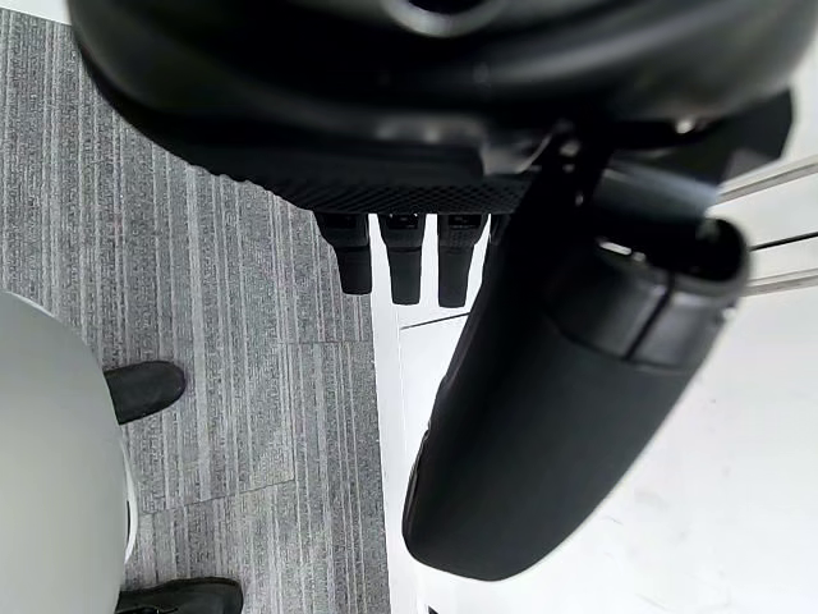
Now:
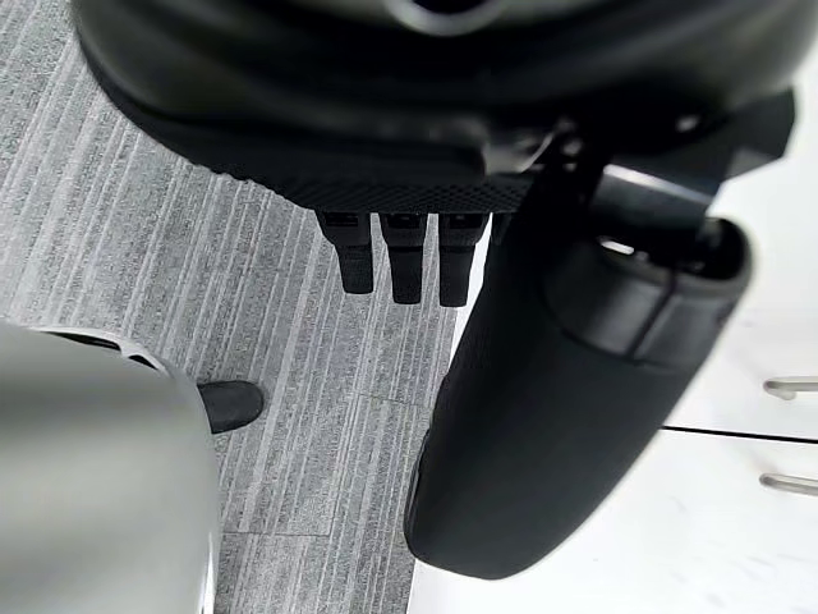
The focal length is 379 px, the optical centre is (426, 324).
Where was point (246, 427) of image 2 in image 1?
[174, 404]
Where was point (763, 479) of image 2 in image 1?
hidden
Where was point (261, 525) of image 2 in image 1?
[222, 488]
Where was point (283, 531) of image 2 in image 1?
[247, 488]
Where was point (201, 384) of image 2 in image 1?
[109, 371]
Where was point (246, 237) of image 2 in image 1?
[106, 204]
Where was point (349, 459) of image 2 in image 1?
[294, 407]
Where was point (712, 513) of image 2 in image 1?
hidden
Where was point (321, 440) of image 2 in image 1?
[260, 396]
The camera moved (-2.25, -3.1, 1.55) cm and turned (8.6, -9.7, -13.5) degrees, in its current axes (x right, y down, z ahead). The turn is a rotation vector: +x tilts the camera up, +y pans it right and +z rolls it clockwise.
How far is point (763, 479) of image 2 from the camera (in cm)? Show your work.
Match in image 1: hidden, so can't triangulate
Depth by eye ≈ 25.5 cm
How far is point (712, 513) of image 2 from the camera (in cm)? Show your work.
Match in image 1: hidden, so can't triangulate
Depth by eye ≈ 27.8 cm
